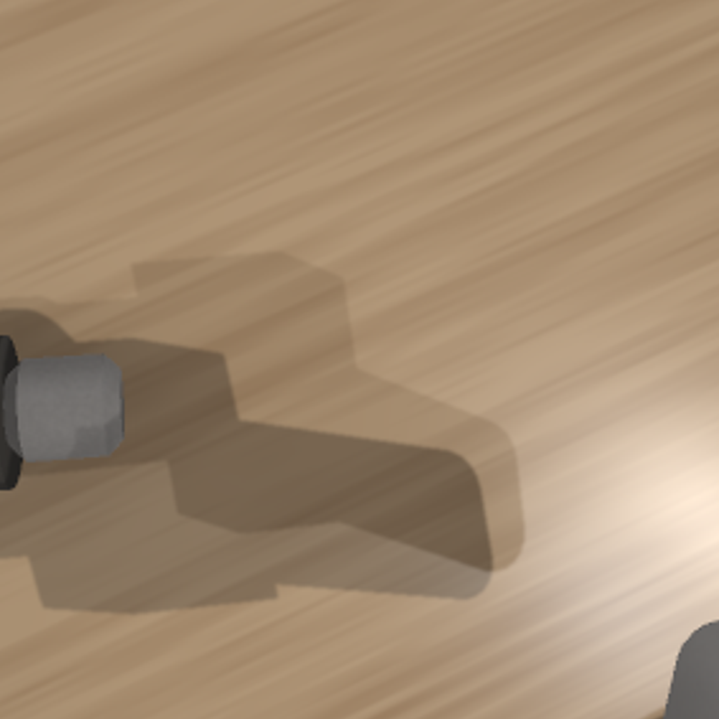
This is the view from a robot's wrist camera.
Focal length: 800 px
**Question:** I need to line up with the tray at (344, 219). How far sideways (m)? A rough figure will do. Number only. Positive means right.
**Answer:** 0.01

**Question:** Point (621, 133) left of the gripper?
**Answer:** no

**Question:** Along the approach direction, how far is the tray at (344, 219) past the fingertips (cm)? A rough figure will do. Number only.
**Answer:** 3

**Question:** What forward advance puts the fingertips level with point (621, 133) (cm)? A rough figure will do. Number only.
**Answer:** 4

